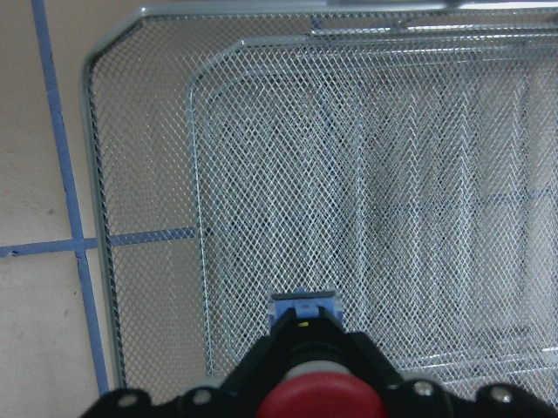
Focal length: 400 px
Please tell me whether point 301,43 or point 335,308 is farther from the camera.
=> point 301,43
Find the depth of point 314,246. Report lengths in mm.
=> 344
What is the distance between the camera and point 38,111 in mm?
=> 347
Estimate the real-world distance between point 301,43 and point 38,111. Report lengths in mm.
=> 242
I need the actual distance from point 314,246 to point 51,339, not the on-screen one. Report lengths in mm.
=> 263
